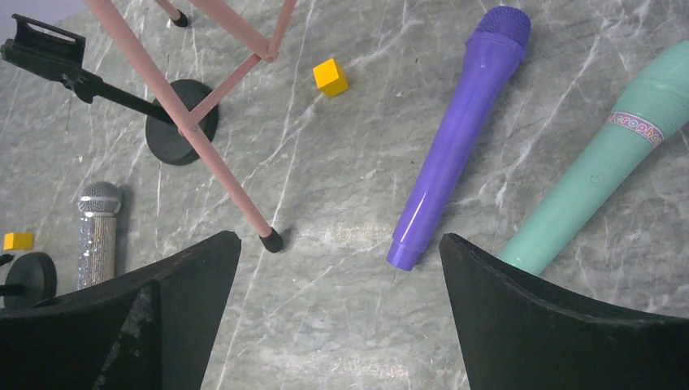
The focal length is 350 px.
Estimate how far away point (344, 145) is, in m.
0.369
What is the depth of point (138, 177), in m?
0.489
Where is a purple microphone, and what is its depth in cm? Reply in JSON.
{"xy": [496, 44], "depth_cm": 27.8}
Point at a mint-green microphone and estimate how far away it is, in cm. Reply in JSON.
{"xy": [649, 114], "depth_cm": 23.8}
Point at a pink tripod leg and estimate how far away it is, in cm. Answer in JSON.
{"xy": [175, 106], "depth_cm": 26.0}
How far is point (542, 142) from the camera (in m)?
0.296
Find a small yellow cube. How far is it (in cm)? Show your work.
Location: (331, 79)
Edge pixels: (322, 63), (337, 94)
Span in the image = √((337 − 322)² + (94 − 63)²) = 34 px
True span ≈ 3.4 cm
Distance = focal length × true span / span in the image = 350 × 3.4 / 34 = 35.0 cm
